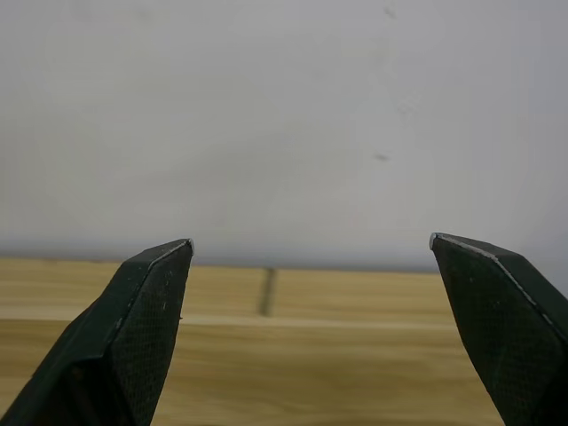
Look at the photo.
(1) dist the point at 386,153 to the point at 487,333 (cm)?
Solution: 28.6 centimeters.
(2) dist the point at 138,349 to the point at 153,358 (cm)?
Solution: 0.8 centimeters.
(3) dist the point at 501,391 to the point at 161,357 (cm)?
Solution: 7.0 centimeters.
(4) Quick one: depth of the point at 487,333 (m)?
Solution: 0.072 meters.
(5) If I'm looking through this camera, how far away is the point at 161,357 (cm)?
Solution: 7.4 centimeters.
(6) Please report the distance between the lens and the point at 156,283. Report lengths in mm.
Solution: 74 millimeters.
